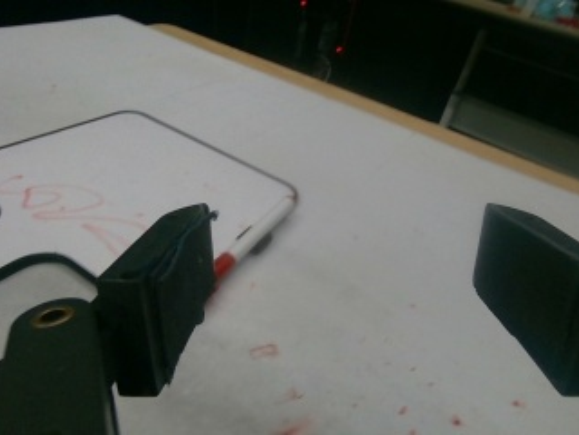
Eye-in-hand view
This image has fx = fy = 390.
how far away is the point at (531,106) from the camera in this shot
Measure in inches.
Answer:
56.5 in
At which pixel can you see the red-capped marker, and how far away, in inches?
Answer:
(243,240), 10.4 in
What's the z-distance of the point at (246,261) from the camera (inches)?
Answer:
10.1 in
